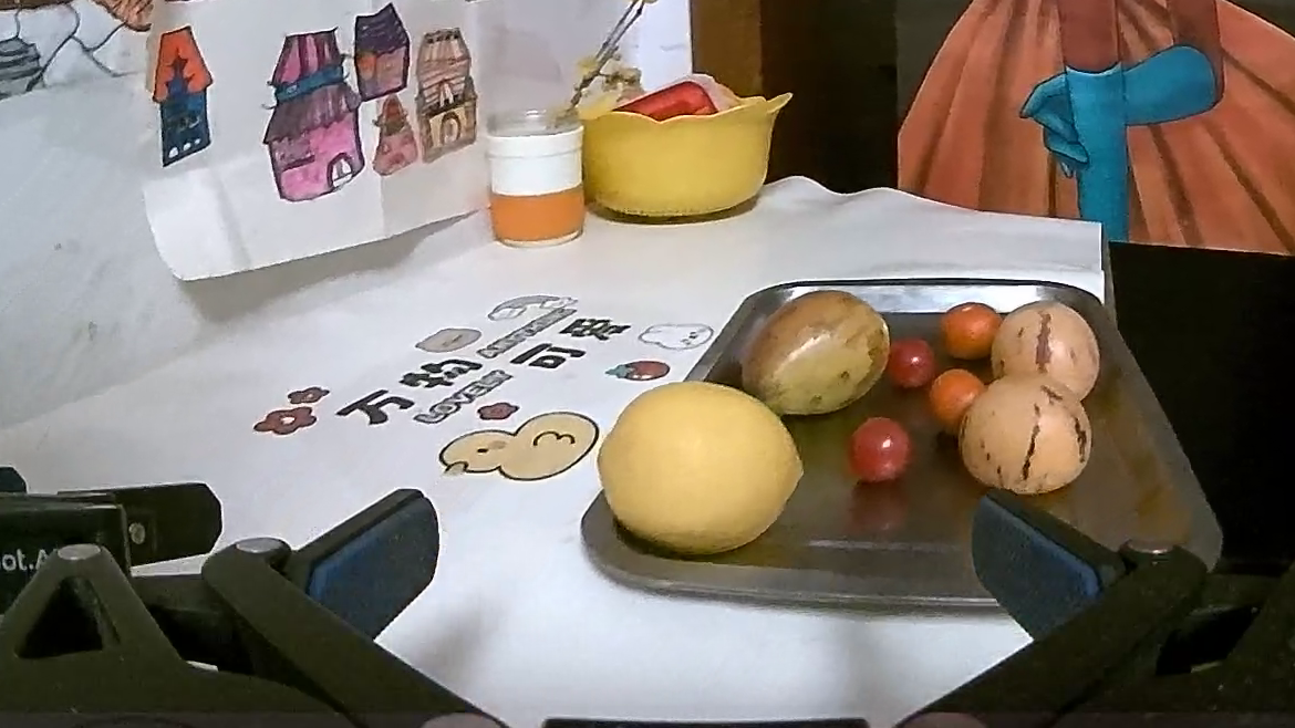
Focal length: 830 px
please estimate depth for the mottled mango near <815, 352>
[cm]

Estimated at 34.0 centimeters.

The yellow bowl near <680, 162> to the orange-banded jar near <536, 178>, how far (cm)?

That's roughly 12.4 centimeters.

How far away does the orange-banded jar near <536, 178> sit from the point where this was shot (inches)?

The camera is 26.0 inches from the orange-banded jar near <536, 178>.

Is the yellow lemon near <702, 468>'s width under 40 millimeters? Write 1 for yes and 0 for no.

0

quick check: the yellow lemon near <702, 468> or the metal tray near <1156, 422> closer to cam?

The yellow lemon, by the look of it.

